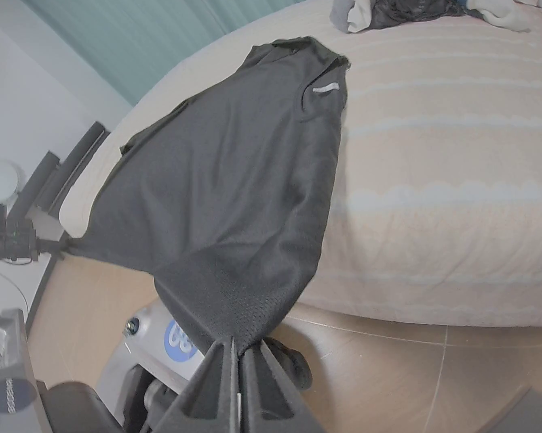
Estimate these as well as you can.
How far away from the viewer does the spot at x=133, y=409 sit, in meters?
0.292 meters
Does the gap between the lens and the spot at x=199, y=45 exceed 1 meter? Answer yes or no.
Yes
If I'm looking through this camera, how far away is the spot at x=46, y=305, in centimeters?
120.1 centimeters
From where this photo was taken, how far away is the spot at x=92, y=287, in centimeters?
100.4 centimeters
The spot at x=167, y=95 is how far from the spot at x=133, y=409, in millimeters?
1023 millimeters
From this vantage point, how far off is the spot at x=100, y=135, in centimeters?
183.5 centimeters
